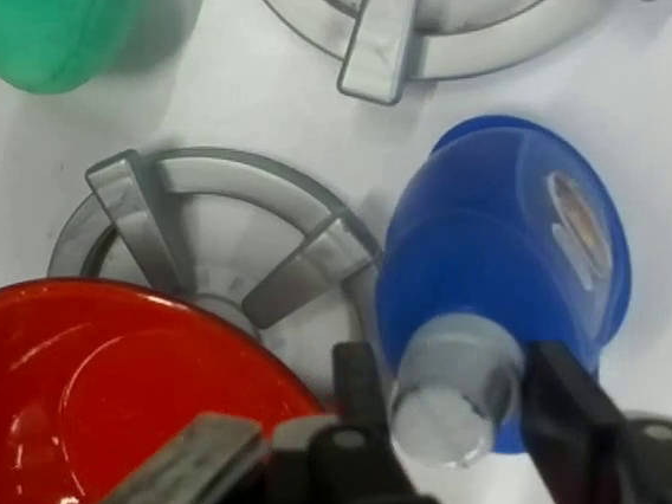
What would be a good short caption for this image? Gripper reaching over a toy-like stovetop
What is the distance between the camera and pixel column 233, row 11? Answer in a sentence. The distance from the camera to pixel column 233, row 11 is 277 mm.
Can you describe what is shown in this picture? A gripper is at a blue object with a grey cap, on a white surface with grey ring-shaped supports, a shiny red dish and part of something green.
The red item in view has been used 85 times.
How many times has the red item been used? 85 times
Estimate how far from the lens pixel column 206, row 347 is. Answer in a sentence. The camera sees pixel column 206, row 347 at a depth of 276 mm.
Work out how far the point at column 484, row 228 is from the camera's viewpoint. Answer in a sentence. The distance from the camera to the point at column 484, row 228 is 187 mm.
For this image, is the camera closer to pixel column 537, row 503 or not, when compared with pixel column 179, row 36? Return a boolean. True
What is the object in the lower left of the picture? It is a shiny red, round dish, such as a bowl or pan.
